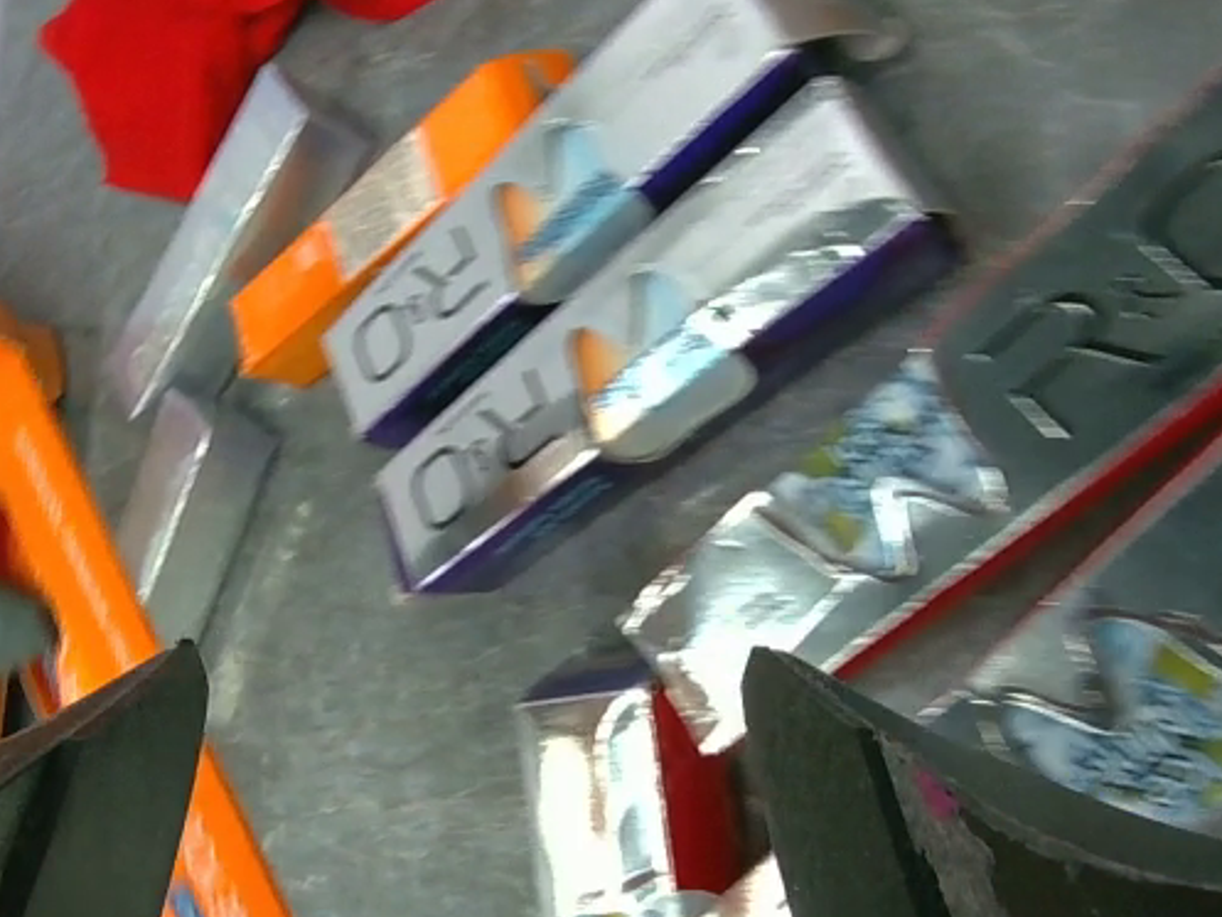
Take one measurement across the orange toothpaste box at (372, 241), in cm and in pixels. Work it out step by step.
True size ~ 17.9 cm
Edge pixels: (242, 372), (562, 52)
Size in pixels = sqrt((562 - 242)**2 + (372 - 52)**2) = 453 px
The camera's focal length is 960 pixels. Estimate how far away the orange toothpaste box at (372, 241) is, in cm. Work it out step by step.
Depth = focal length * true size / size in pixels = 960 * 17.9 / 453 = 37.9 cm
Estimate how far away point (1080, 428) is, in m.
0.197
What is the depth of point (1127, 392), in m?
0.193
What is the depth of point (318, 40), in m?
0.444
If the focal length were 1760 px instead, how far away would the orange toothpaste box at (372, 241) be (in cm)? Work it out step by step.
Depth = focal length * true size / size in pixels = 1760 * 17.9 / 453 = 69.5 cm
